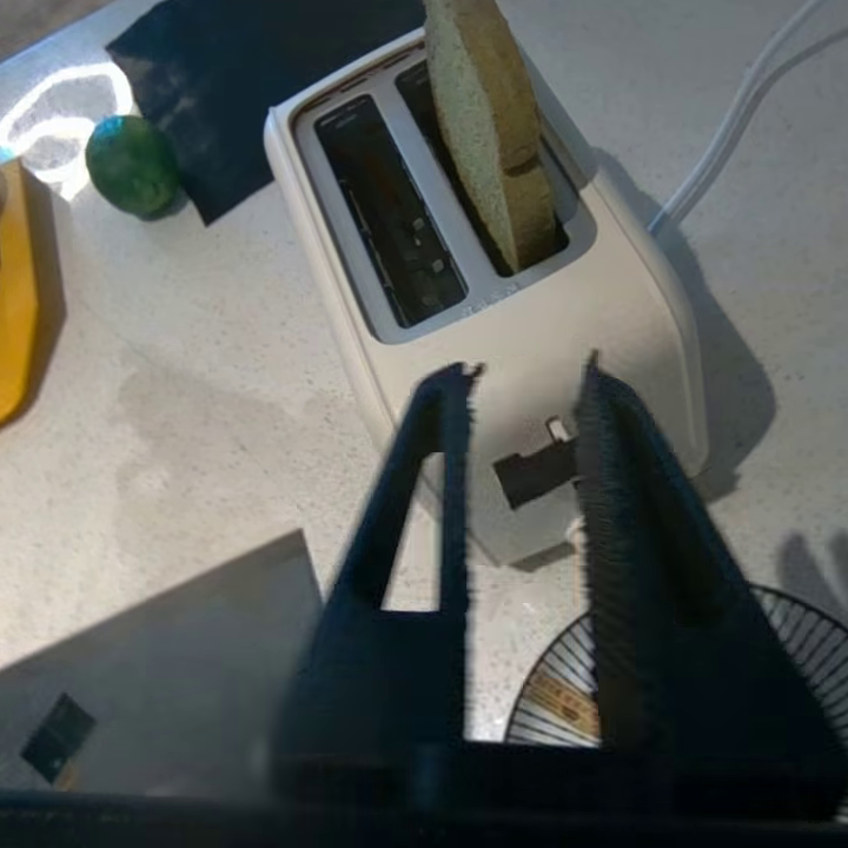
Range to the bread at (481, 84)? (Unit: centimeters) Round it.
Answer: 25
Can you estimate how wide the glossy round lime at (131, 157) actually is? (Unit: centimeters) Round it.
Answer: 6
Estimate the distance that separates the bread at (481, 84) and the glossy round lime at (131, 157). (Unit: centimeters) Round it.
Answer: 41
